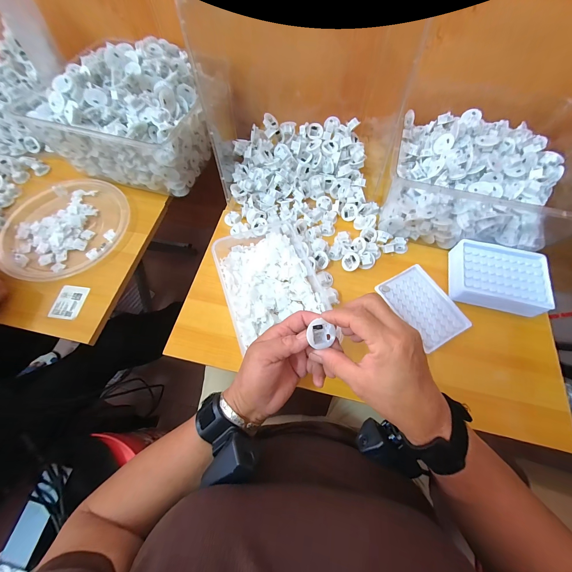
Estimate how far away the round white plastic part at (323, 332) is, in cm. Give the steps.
Edge pixels: (321, 318), (321, 349)
Real span: about 3.4 cm
Span in the image = 349 - 318 = 31 px
Focal length: about 260 px
Distance = focal length * real span / span in the image = 260 * 3.4 / 31 = 28.5 cm
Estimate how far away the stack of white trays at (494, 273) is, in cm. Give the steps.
Edge pixels: (448, 268), (552, 289)
Real span: about 17.3 cm
Span in the image = sqrt((552 - 448)^2 + (289 - 268)^2) = 106 px
Distance = focal length * real span / span in the image = 260 * 17.3 / 106 = 42.4 cm
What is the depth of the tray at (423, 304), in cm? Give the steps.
Edge pixels: (397, 274), (451, 340)
Real span: about 14.0 cm
Span in the image = sqrt((451 - 397)^2 + (340 - 274)^2) = 85 px
Distance = focal length * real span / span in the image = 260 * 14.0 / 85 = 42.8 cm
